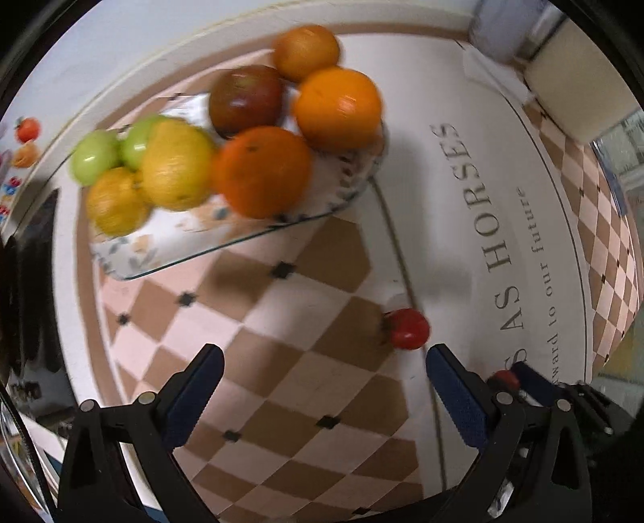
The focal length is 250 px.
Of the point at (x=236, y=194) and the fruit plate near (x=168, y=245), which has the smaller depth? The point at (x=236, y=194), by the look of it.
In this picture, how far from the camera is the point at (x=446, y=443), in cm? Roughly 15.7 cm from the viewpoint.
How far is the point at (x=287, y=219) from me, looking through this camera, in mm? About 150 mm from the camera.
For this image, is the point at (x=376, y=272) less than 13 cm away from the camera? no
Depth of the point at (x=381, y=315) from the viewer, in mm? Approximately 170 mm.
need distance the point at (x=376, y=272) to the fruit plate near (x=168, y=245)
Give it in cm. It comes to 16.0 cm.
